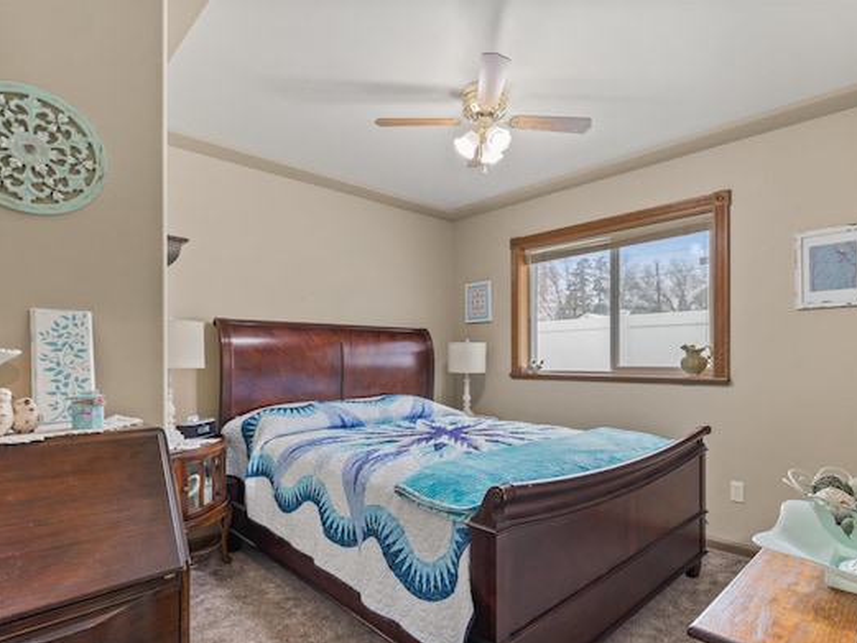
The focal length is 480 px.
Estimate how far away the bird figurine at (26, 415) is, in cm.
113.7
